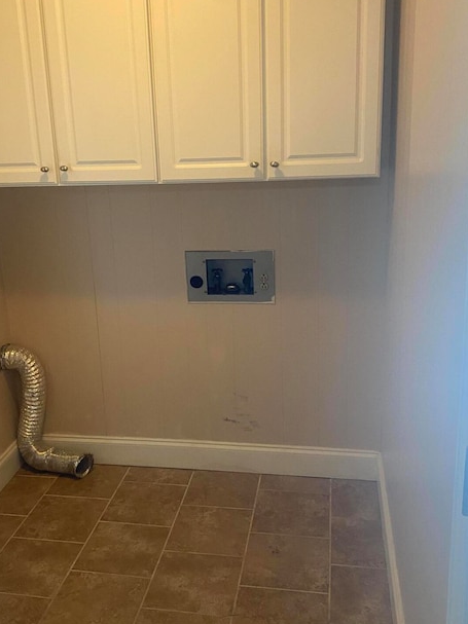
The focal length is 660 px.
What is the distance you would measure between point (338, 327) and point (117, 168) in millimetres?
1191

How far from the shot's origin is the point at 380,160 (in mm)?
2531

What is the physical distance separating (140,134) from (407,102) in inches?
40.1

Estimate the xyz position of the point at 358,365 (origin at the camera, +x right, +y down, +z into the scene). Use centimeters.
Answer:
(56, 24, 302)

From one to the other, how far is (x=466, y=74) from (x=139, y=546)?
7.19 ft

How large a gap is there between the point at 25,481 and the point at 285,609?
4.94 feet

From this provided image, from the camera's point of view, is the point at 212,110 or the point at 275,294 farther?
the point at 275,294

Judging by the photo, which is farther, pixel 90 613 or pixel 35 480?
pixel 35 480

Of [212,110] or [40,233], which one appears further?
[40,233]

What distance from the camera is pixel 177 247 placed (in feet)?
9.84

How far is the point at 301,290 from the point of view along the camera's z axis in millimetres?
2957

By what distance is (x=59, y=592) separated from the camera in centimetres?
243

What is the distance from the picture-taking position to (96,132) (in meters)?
2.59

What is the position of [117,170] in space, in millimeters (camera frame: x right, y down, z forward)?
(-466, -568, 2623)

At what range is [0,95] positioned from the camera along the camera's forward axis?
102 inches

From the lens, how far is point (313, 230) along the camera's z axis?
2.88m

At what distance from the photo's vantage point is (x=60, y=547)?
2.69 meters

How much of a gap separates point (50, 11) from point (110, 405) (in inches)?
71.0

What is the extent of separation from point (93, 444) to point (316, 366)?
1.21 metres

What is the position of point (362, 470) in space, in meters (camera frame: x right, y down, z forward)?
(0.60, 0.74, 3.12)

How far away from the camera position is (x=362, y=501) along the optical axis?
2.95 metres
